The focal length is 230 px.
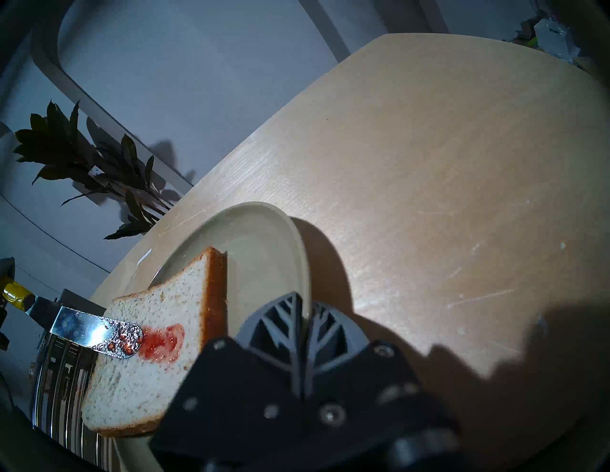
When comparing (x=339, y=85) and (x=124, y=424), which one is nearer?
(x=124, y=424)

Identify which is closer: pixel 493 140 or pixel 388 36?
pixel 493 140

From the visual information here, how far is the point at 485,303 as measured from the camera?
0.256ft

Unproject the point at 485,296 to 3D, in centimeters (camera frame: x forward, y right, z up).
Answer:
(7.9, 7.0, -2.3)

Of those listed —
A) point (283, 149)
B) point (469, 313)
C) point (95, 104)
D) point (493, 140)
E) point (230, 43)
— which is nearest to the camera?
point (469, 313)

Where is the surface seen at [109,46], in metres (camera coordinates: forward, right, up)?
(1.008, -1.150, 1.134)

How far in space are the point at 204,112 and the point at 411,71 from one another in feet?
5.155

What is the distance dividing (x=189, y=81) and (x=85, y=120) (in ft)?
2.193

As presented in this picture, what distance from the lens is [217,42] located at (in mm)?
1068

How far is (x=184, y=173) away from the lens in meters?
1.647

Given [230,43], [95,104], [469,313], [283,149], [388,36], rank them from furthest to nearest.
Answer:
[95,104], [230,43], [388,36], [283,149], [469,313]

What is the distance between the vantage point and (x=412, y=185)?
0.128 metres

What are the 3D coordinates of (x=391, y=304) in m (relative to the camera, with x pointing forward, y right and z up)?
(0.100, 0.039, -0.030)

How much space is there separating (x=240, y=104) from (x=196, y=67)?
0.341 meters

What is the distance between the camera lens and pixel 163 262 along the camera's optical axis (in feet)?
0.977

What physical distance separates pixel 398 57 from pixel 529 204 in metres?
0.241

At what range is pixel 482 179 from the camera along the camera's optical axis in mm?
104

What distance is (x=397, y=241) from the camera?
0.378 ft

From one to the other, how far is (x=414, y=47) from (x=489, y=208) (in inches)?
9.67

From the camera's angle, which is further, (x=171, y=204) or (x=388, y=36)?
(x=171, y=204)

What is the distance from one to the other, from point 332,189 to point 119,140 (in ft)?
5.457

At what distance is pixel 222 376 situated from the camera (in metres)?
0.061

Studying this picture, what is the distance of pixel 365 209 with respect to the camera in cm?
13.9
